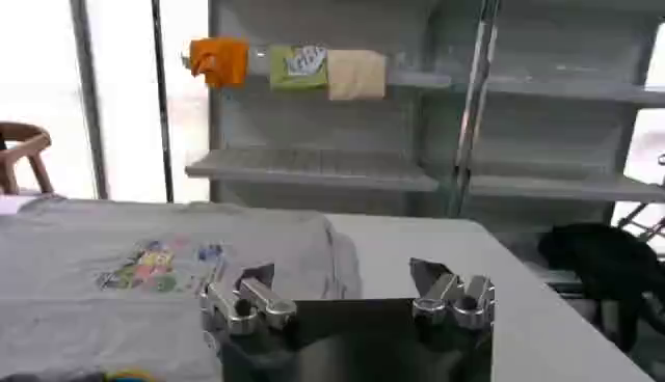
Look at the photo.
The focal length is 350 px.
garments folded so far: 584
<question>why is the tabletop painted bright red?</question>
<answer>it isn't red, it's white</answer>
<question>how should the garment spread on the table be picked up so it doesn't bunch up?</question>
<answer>grip an edge and lift slowly</answer>
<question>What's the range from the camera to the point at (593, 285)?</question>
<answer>Roughly 4.0 feet</answer>
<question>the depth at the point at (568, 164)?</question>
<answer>Roughly 5.3 feet</answer>
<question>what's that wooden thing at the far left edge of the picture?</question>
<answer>part of a wooden chair</answer>
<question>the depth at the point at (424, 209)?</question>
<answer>Roughly 4.7 feet</answer>
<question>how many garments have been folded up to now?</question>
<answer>so far, 584 garments have been folded.</answer>
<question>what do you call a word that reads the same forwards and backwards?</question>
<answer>a palindrome</answer>
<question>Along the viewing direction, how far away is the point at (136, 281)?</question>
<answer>Roughly 1.4 feet</answer>
